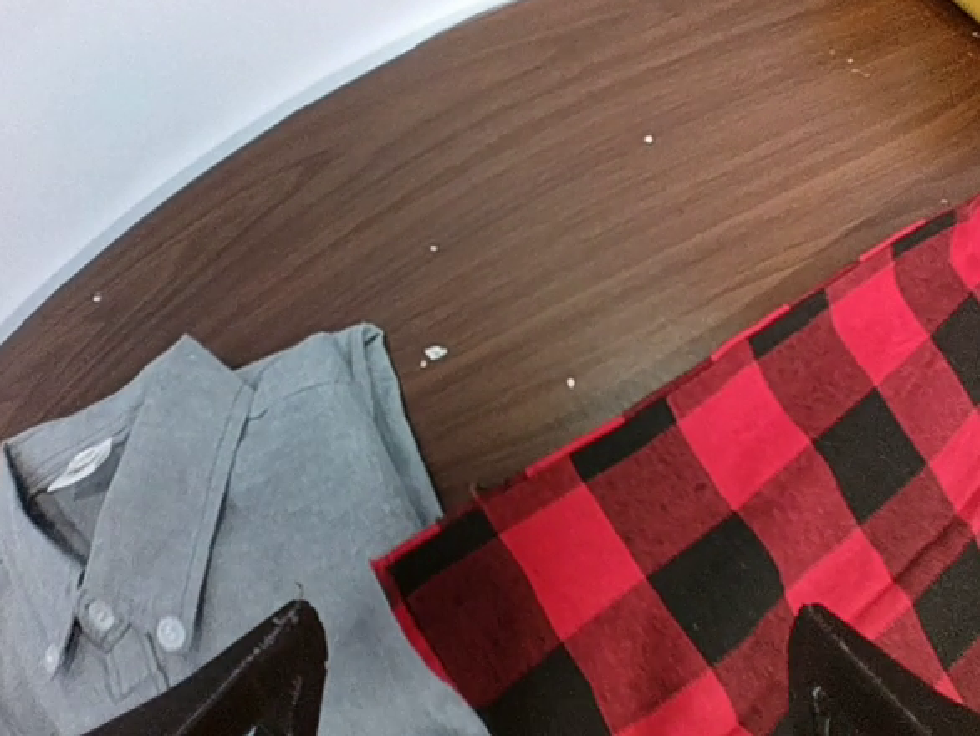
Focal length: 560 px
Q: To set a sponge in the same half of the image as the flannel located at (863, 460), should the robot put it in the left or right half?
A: right
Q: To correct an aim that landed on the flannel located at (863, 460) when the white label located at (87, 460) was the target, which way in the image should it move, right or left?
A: left
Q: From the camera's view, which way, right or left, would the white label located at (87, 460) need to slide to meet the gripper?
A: right
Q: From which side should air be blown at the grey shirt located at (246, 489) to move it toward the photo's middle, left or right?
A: left
